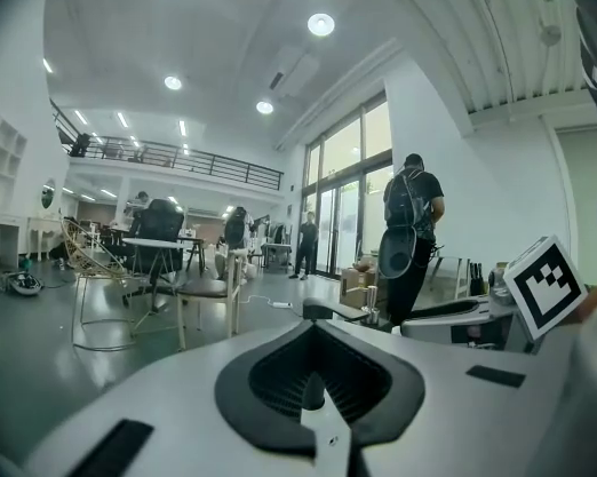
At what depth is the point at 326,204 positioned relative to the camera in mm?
4556

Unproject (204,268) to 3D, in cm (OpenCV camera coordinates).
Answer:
(-216.3, 67.6, 369.5)

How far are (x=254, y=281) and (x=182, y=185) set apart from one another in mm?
3882

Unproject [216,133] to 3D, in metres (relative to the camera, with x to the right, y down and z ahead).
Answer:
(-2.866, -3.636, 5.207)

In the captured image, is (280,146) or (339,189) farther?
(280,146)

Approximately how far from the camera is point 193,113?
4.502 meters

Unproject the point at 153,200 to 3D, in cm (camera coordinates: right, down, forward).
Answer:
(-169.7, -44.1, 169.4)

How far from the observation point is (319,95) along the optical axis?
406.4cm

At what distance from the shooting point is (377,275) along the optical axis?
209.0 cm

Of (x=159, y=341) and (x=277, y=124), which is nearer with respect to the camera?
(x=159, y=341)

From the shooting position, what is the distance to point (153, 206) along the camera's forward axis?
168.7 centimetres

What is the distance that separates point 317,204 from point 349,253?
178.9 cm

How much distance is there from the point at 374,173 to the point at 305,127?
3.072 meters

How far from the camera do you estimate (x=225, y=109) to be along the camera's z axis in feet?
15.762

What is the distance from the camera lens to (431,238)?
1228mm

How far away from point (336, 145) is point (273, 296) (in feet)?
13.933

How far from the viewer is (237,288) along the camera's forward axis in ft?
3.932

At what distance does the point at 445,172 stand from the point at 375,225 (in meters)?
1.600

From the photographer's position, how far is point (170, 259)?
126.2 centimetres

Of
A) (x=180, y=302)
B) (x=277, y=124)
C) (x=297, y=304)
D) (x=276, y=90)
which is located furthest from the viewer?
(x=277, y=124)

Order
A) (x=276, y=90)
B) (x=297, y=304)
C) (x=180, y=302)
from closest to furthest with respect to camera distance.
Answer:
1. (x=180, y=302)
2. (x=297, y=304)
3. (x=276, y=90)

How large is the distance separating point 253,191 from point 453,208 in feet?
17.638

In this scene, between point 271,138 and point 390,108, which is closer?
point 390,108
